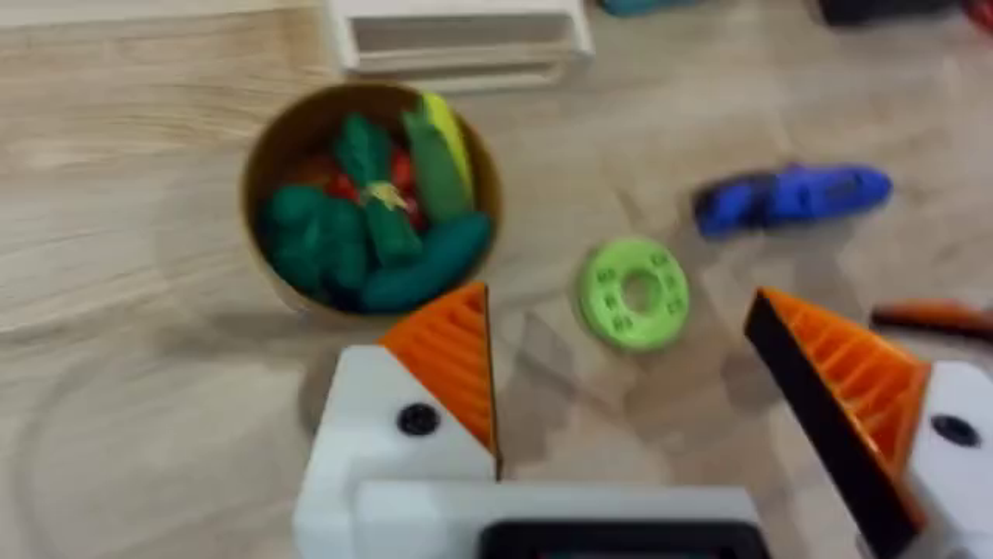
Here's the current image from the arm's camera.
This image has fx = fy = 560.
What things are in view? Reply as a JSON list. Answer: ["round bowl", "toy vegetables", "green ring", "blue object", "white tray box", "orange and white gripper fingers"]
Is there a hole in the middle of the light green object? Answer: Yes, the light green object has a hole in its centre.
Work out how far the yellow-orange bucket at (273, 143) is from the camera's viewpoint. Answer: 297 millimetres from the camera.
which of the slim dark green vegetable at (422, 267) and the object at (795, 197) does the camera see from farther away Answer: The object at (795, 197), by depth.
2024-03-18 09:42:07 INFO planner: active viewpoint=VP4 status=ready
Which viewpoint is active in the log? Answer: VP4
Would the object at (795, 197) go between two walls 110 millimetres apart? Answer: Yes.
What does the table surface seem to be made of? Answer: Light wood or wood-look laminate
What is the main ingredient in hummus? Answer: Chickpeas
